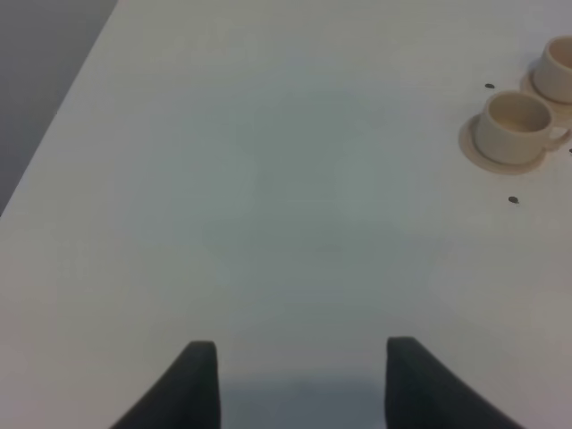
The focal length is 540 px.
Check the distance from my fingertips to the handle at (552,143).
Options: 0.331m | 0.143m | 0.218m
0.331m
